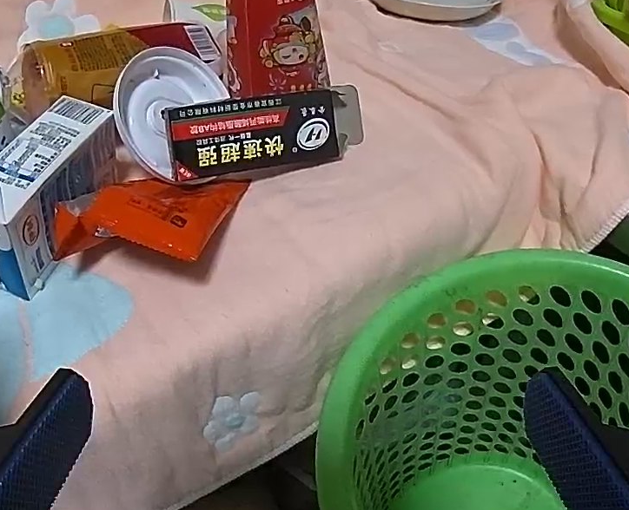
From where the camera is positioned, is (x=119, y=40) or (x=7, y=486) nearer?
(x=7, y=486)

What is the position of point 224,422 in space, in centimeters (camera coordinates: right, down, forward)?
(-4.9, 9.3, 28.2)

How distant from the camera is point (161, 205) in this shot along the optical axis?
260mm

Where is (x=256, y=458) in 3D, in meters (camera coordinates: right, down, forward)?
(-0.034, 0.124, 0.307)

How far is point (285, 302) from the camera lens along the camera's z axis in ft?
0.886

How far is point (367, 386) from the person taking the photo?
0.284 metres

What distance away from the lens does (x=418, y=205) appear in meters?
0.313

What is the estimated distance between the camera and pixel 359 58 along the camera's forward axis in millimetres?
446

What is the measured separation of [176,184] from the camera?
1.031ft

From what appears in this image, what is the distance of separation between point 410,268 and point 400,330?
1.46 inches

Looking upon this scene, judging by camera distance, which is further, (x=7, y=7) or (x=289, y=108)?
(x=7, y=7)

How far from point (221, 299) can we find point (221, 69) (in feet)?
0.607

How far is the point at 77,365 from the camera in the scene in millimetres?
238

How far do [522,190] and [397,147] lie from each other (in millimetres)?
90

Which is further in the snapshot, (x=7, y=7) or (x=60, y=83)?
(x=7, y=7)

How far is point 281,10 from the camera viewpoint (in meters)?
0.306

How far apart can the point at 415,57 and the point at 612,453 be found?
44.4 centimetres
